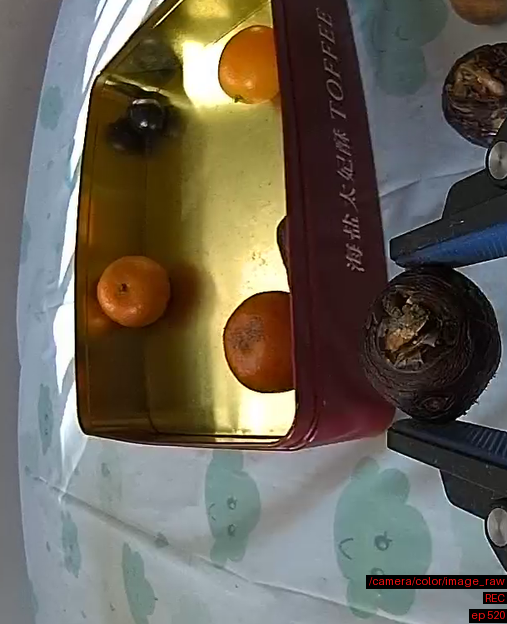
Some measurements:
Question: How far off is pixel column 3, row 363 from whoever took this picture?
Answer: Roughly 24.9 inches.

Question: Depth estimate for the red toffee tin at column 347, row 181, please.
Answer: Close to 7.2 inches.

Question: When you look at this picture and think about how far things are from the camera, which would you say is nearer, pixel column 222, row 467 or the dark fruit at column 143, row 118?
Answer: Pixel column 222, row 467, I think.

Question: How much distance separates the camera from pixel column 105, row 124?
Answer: It's 12.6 inches away.

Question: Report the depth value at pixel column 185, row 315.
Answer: 11.4 inches from the camera.

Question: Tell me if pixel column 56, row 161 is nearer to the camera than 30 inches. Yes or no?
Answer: yes

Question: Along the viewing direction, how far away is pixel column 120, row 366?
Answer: Close to 11.8 inches.

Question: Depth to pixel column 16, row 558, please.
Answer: Estimated at 23.7 inches.

